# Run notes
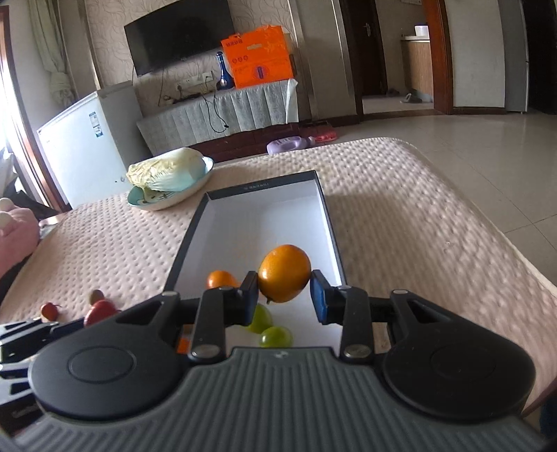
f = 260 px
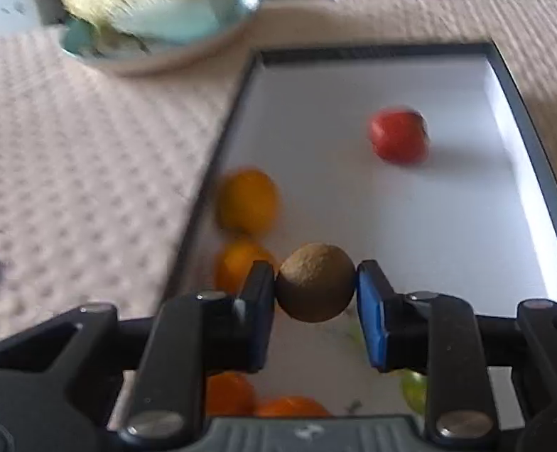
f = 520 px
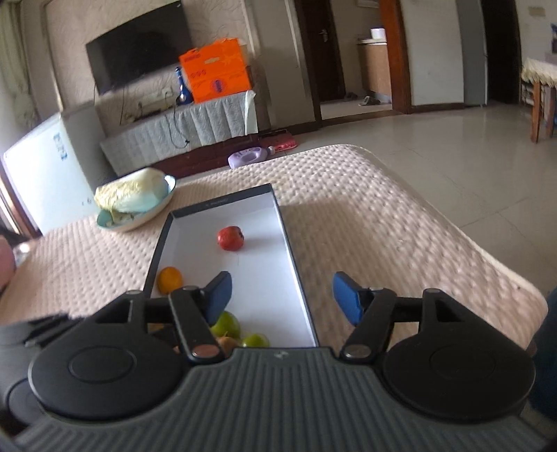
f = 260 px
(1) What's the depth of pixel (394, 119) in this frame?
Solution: About 2239 mm.
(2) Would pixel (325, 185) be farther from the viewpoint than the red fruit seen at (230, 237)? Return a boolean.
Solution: True
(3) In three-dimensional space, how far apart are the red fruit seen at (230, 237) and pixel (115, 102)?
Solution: 2255 mm
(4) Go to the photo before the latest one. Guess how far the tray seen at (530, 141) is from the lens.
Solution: 259 mm.
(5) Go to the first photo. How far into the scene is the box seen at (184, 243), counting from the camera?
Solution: Roughly 296 mm from the viewpoint.
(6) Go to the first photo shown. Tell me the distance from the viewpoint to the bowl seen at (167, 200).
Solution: Approximately 433 mm.
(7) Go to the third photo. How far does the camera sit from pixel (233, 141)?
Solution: Estimated at 1776 mm.
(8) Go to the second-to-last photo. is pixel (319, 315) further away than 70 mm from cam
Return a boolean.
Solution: True
